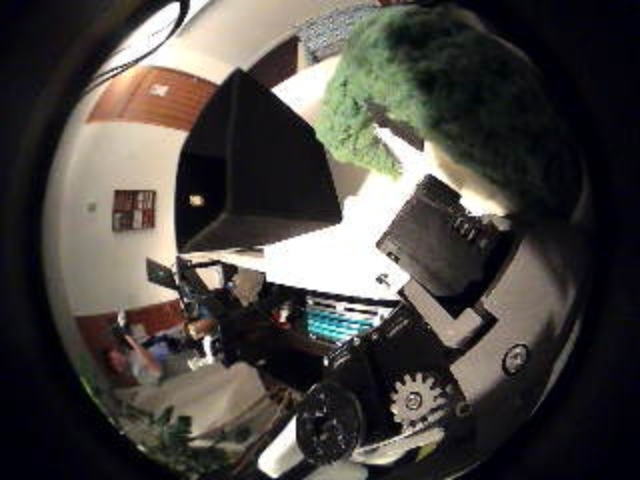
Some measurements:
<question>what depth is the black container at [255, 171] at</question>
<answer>5.7 inches</answer>
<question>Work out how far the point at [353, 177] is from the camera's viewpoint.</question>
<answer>13.4 inches</answer>
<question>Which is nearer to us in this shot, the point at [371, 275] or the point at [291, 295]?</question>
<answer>the point at [371, 275]</answer>
